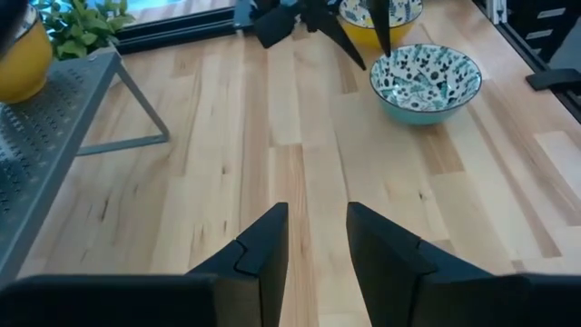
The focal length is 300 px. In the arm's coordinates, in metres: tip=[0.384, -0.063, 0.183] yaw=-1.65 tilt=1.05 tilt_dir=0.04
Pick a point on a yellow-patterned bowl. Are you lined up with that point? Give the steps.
Yellow-patterned bowl: pixel (24, 63)
Going straight down, the gripper lands at: (349, 324)
Error right in the picture ≈ -0.248 m
Error up in the picture ≈ 0.175 m
Picture right, in the arm's axes = (cos(yaw), sin(yaw)) = (cos(-1.65), sin(-1.65)) = (-0.079, -0.997)
Picture up, in the arm's axes = (-sin(yaw), cos(yaw)) = (0.997, -0.079)
Move = error right × picture right + error up × picture up = -0.248 × (-0.079, -0.997) + 0.175 × (0.997, -0.079) = (0.194, 0.233) m
Target = tip + move = (0.384, -0.063) + (0.194, 0.233) = (0.578, 0.170) m
Length of the move = √(0.194² + 0.233²) = 0.303 m
Lined up (within 0.02 m)? 0.303 ≥ 0.02, so no
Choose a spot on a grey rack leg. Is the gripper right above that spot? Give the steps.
Grey rack leg: pixel (118, 145)
Going straight down, the gripper lands at: (349, 324)
Error right in the picture ≈ -0.304 m
Error up in the picture ≈ 0.239 m
Picture right, in the arm's axes = (cos(yaw), sin(yaw)) = (cos(-1.65), sin(-1.65)) = (-0.079, -0.997)
Picture up, in the arm's axes = (-sin(yaw), cos(yaw)) = (0.997, -0.079)
Move = error right × picture right + error up × picture up = -0.304 × (-0.079, -0.997) + 0.239 × (0.997, -0.079) = (0.262, 0.284) m
Target = tip + move = (0.384, -0.063) + (0.262, 0.284) = (0.646, 0.221) m
Length of the move = √(0.262² + 0.284²) = 0.386 m
Lined up (within 0.02 m)? 0.386 ≥ 0.02, so no
